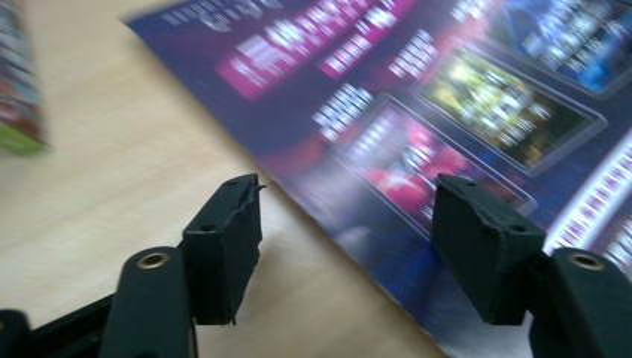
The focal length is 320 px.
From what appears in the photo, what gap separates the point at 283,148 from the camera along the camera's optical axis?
0.443 feet

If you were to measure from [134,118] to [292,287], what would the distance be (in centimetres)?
10.4

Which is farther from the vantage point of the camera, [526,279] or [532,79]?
[532,79]

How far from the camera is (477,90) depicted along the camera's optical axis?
14.5 centimetres

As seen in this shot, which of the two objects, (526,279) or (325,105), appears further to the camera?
(325,105)

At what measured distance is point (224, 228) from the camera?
6.7cm

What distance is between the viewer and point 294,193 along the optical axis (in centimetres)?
12.6

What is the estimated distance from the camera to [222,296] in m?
0.07

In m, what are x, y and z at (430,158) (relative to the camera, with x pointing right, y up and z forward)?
(0.046, 0.009, 0.133)

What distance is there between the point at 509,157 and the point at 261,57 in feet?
0.39

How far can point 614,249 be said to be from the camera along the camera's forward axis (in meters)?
0.11

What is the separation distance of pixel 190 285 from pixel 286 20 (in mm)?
148

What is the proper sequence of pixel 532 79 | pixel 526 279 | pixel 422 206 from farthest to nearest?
pixel 532 79
pixel 422 206
pixel 526 279

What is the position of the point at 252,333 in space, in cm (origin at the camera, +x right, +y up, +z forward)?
(-2.0, -4.8, 10.1)

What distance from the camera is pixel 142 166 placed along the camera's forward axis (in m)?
0.13

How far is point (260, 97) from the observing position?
14.8 centimetres

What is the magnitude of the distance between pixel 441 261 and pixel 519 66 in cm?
10.8
